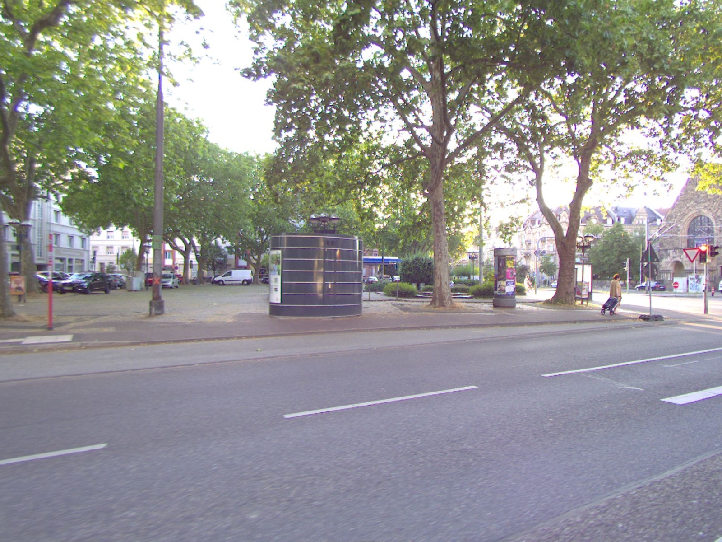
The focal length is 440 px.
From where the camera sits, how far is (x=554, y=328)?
13670 mm

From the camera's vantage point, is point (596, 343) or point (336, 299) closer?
point (596, 343)

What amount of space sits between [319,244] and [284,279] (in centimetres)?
160

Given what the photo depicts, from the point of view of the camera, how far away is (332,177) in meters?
23.9

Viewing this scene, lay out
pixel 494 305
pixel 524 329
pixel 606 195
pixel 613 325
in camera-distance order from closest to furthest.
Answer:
pixel 524 329
pixel 613 325
pixel 494 305
pixel 606 195

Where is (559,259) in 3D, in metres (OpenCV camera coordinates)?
(10.40, -0.60, 23.10)

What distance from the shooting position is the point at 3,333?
10401mm

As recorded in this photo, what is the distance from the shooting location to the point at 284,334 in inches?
480

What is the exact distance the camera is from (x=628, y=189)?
27.4 meters

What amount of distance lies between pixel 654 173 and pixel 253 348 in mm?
25380

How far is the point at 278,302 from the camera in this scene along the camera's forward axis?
1476 centimetres

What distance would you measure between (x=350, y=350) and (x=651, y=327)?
10.2 m

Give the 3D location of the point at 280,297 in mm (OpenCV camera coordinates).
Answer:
(-2649, 854, 14741)

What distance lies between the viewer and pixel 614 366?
741 cm

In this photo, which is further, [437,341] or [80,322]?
[80,322]

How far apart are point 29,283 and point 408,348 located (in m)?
26.4

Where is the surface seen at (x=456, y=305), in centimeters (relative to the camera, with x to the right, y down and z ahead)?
(418, 145, 1923)

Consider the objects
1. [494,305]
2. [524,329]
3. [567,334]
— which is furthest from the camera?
[494,305]

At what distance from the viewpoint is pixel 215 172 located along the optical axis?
44.4 metres

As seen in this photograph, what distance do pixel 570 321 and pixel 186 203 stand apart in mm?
39036

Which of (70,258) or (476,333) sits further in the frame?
(70,258)

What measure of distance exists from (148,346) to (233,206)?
1425 inches

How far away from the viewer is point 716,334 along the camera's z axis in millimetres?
11542
